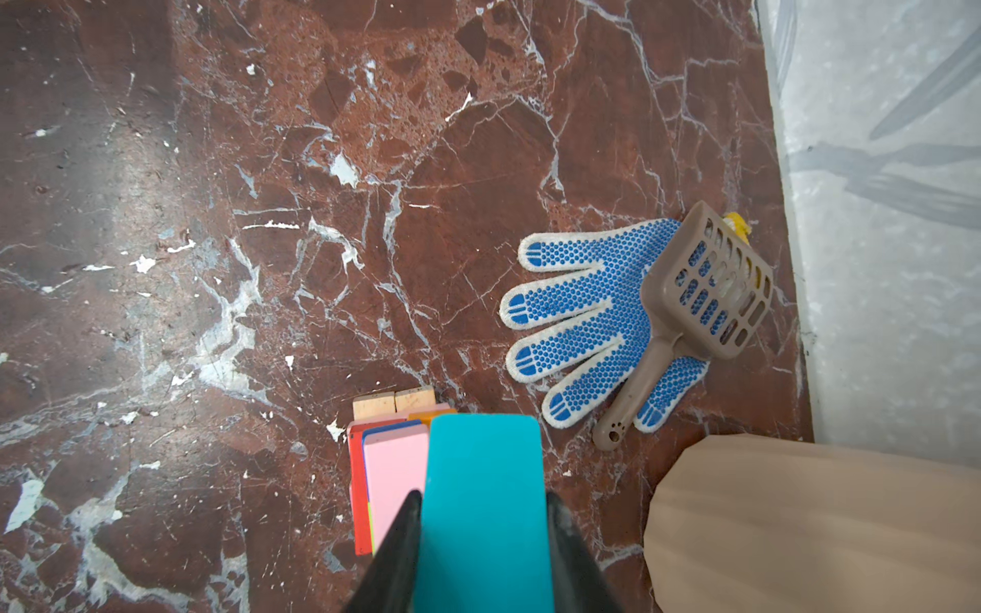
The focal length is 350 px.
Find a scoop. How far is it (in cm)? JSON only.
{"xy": [706, 288], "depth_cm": 25.2}
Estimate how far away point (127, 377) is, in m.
0.198
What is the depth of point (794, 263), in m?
0.318
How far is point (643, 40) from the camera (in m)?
0.281
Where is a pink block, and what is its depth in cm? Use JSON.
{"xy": [396, 450], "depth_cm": 15.8}
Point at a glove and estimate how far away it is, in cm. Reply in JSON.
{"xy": [590, 299], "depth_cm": 25.5}
